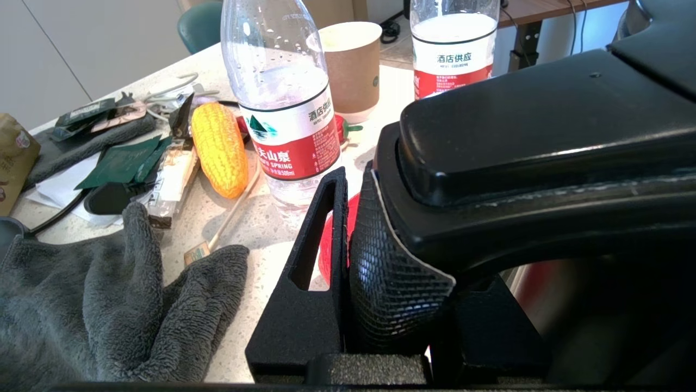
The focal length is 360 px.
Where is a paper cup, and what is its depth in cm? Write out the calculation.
Location: (350, 65)
Opposite edges: (348, 22), (367, 115)
Apparent size = √((367 - 348)² + (115 - 22)²) = 95 px
Real size ≈ 10.6 cm
Depth = focal length · real size / apparent size = 360 · 10.6 / 95 = 40.2 cm
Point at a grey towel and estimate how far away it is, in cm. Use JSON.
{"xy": [109, 305], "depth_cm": 22.6}
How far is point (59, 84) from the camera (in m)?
1.361
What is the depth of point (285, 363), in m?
0.069
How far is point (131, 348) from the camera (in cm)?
19.9
